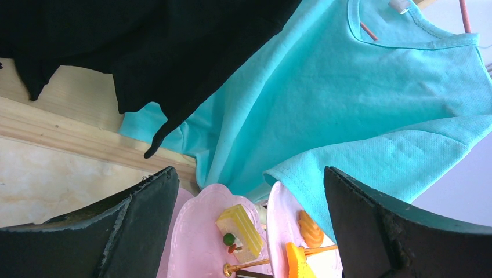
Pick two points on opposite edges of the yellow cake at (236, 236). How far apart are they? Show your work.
True size ≈ 4.3 cm
Endpoints: (225, 243), (254, 226)
Size in pixels = sqrt((254 - 225)^2 + (243 - 226)^2) = 34 px
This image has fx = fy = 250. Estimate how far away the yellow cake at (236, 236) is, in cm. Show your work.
Distance from the camera = focal length * true size / size in pixels = 250 * 4.3 / 34 = 31.6 cm
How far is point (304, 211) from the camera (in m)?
0.271
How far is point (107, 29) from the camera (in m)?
0.251
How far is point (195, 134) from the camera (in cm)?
45.6
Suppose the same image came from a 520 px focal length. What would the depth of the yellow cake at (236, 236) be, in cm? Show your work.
Distance from the camera = focal length * true size / size in pixels = 520 * 4.3 / 34 = 65.8 cm
